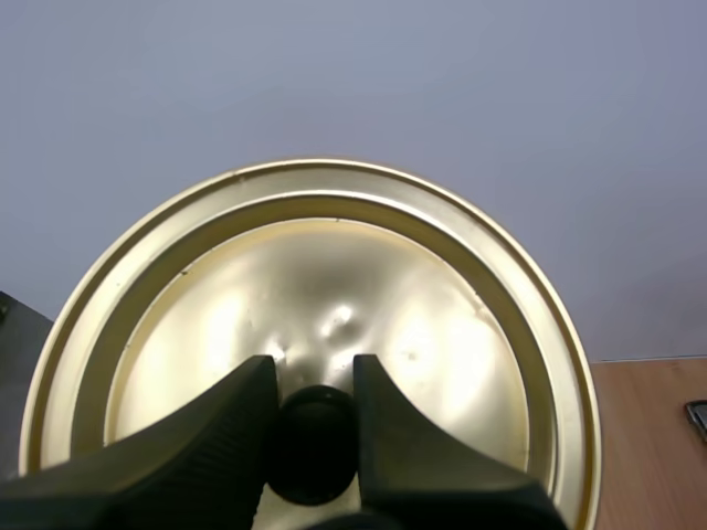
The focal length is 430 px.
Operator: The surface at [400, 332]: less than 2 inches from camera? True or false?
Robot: False
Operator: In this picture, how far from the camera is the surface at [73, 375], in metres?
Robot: 0.13 metres
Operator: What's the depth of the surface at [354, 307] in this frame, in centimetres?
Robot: 14 centimetres
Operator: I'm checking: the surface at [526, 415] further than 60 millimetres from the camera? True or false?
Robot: True
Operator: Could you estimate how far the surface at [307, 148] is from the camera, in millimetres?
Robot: 279 millimetres
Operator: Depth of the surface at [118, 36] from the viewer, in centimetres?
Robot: 22 centimetres
